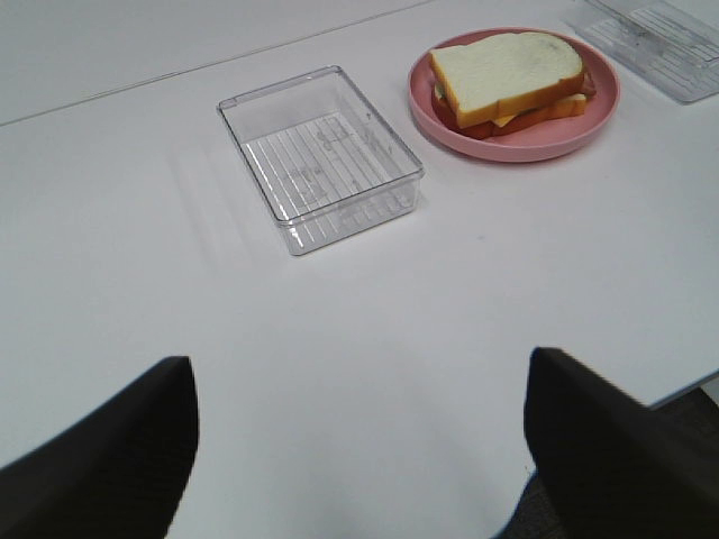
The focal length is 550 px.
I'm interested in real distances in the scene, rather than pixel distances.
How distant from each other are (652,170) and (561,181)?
84mm

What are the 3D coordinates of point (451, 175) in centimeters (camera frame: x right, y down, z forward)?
(8.9, -6.6, 52.8)

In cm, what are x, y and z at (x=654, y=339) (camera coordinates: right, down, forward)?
(21.2, 6.7, 39.9)

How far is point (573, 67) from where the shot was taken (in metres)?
0.54

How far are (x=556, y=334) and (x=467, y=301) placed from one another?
0.07 meters

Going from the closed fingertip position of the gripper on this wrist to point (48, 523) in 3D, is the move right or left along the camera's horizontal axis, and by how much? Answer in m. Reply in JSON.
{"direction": "left", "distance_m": 0.036}

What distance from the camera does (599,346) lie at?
399mm

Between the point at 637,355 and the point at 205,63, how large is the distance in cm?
57.4

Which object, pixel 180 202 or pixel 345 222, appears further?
pixel 180 202

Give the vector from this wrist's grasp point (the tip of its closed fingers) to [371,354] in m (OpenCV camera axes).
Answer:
(0.010, 0.049, 0.286)

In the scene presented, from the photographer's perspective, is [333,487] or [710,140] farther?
[710,140]

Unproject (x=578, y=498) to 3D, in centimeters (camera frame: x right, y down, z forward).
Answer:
(3.9, 4.4, 9.8)

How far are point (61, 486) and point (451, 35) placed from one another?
706 millimetres

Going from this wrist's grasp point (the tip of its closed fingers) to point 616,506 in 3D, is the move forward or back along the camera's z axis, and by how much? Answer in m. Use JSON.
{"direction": "back", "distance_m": 0.036}

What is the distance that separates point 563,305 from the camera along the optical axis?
42.3 centimetres

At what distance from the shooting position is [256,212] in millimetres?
513

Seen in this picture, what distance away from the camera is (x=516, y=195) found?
504 millimetres

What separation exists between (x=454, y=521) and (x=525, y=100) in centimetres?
37.5

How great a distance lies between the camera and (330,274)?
1.506 ft

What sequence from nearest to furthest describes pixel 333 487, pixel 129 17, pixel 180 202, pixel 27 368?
pixel 333 487 → pixel 27 368 → pixel 180 202 → pixel 129 17

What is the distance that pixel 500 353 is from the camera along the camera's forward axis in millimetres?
400

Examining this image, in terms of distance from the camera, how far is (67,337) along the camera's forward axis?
1.431 ft

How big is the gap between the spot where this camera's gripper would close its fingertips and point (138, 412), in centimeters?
4.6

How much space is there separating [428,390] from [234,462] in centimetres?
13.7

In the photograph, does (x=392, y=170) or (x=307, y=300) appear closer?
(x=307, y=300)

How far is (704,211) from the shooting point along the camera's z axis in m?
0.48

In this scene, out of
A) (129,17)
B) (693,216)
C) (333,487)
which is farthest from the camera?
(129,17)
